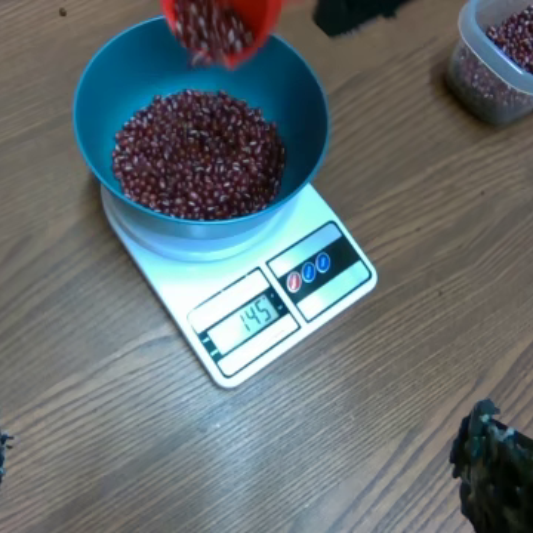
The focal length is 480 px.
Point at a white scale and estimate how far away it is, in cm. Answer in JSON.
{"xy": [252, 287], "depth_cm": 35.6}
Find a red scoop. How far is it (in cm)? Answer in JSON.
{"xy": [261, 27], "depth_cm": 23.5}
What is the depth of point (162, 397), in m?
0.341
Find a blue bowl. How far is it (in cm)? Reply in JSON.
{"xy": [136, 68], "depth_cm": 35.0}
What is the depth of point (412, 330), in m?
0.379
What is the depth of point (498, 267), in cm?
40.7
